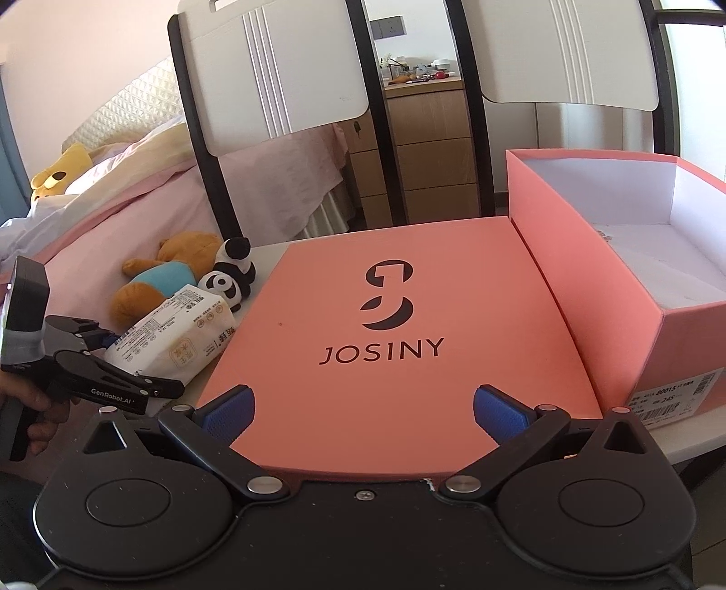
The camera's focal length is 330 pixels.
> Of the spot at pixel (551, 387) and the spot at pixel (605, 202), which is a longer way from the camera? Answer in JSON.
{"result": "spot at pixel (605, 202)"}
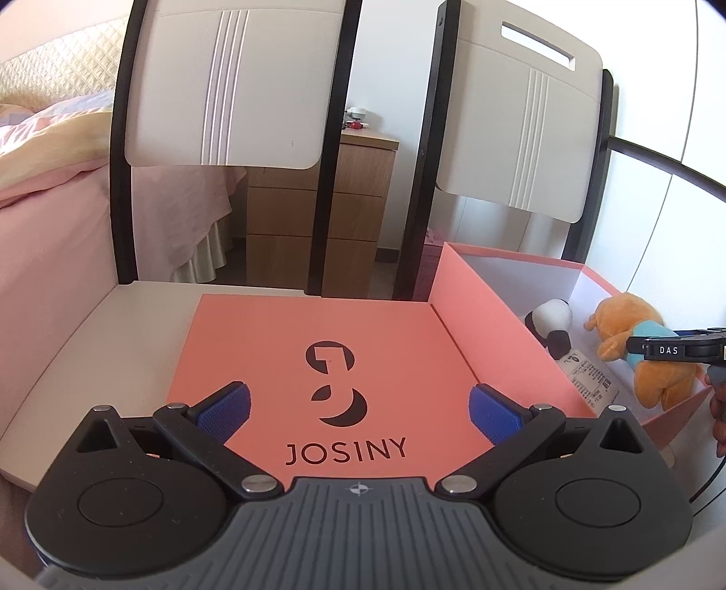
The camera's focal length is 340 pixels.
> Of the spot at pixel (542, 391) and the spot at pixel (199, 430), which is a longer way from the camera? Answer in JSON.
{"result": "spot at pixel (542, 391)"}
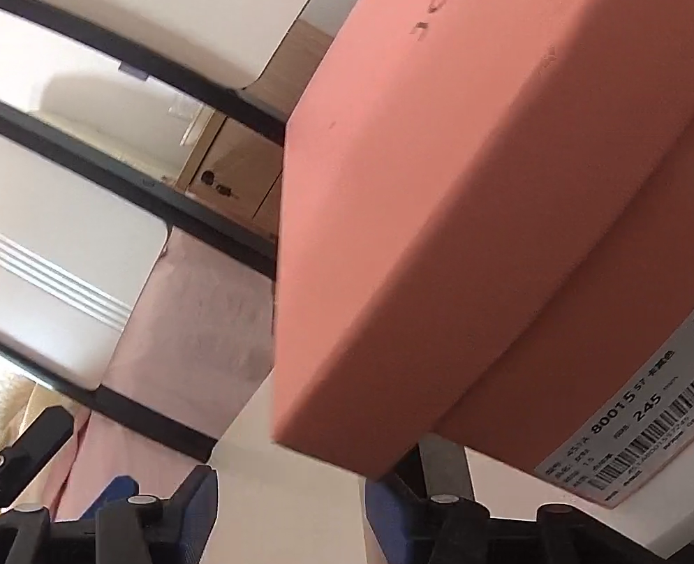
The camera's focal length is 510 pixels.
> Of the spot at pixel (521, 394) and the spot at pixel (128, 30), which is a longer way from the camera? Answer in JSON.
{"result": "spot at pixel (128, 30)"}
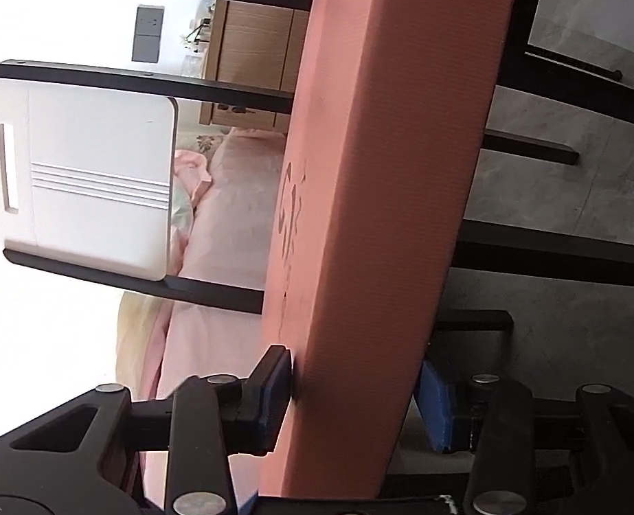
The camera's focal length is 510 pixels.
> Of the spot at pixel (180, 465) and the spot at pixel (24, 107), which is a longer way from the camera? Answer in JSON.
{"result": "spot at pixel (24, 107)"}
